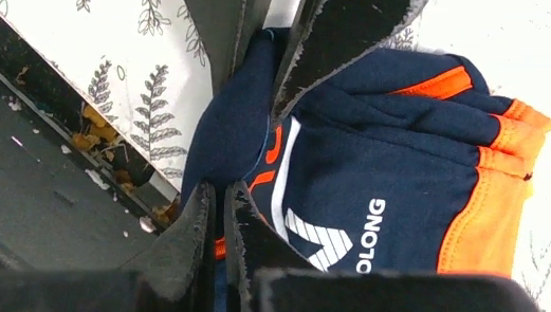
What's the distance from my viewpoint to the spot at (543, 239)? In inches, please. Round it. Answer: 10
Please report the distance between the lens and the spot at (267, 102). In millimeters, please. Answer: 141
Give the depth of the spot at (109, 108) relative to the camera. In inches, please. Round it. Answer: 6
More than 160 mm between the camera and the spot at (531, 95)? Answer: yep
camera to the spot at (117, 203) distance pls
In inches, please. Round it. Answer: 7
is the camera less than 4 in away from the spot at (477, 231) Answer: nope
